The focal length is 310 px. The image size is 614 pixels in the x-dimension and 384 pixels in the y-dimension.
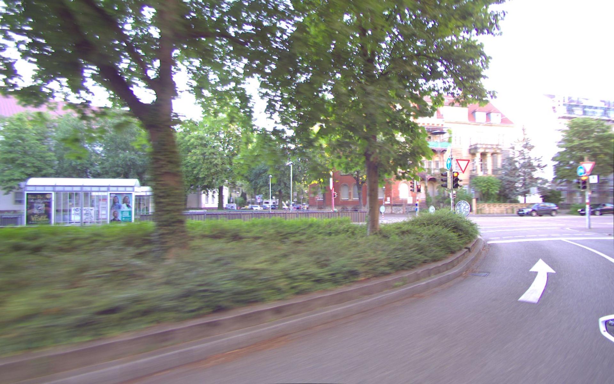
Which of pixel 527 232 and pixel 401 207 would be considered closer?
pixel 527 232

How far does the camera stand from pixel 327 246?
632 cm

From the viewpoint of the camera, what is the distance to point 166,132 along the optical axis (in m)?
5.81

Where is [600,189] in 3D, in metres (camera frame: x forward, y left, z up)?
(57.08, -52.83, 0.89)

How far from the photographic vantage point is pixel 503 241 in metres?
12.3

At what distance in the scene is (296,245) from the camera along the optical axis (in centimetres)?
723

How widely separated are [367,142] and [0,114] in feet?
175

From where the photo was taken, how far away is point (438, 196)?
150ft

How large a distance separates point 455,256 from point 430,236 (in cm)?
77

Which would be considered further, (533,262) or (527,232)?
(527,232)

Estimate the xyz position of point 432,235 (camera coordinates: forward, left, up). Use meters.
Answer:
(8.92, -3.49, -1.11)

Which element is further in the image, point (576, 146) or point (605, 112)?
point (605, 112)

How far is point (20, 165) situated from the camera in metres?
32.9

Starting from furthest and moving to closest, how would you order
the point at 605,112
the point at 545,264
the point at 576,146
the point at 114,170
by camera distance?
the point at 605,112 > the point at 576,146 > the point at 114,170 > the point at 545,264

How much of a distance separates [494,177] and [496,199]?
4407 mm

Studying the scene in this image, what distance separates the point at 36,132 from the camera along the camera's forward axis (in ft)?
134

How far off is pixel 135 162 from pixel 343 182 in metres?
30.7

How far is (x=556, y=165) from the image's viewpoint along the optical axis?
4643 cm

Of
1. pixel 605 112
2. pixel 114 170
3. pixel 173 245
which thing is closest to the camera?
pixel 173 245

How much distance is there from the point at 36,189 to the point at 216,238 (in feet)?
51.8

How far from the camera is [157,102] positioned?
226 inches

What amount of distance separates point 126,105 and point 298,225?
16.9 ft

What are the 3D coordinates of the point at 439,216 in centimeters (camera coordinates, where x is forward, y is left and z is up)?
(1059, -437, -71)
